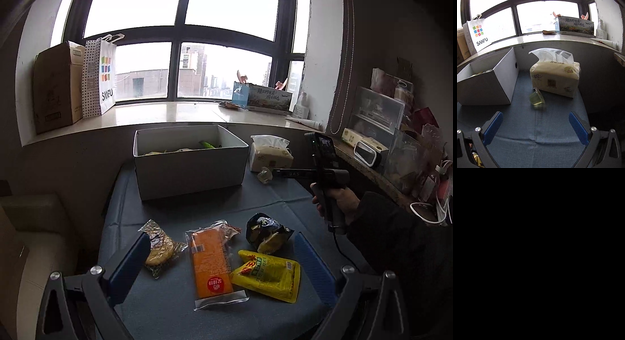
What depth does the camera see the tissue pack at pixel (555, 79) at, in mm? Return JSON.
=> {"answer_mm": 202}
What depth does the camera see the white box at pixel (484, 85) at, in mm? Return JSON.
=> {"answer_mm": 168}
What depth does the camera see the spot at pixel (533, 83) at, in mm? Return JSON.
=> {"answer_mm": 245}
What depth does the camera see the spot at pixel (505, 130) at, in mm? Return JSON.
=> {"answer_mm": 159}
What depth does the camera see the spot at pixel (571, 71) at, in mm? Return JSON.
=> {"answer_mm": 183}
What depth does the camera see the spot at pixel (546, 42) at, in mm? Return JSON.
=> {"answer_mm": 295}
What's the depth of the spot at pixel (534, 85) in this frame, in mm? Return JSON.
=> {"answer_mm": 252}
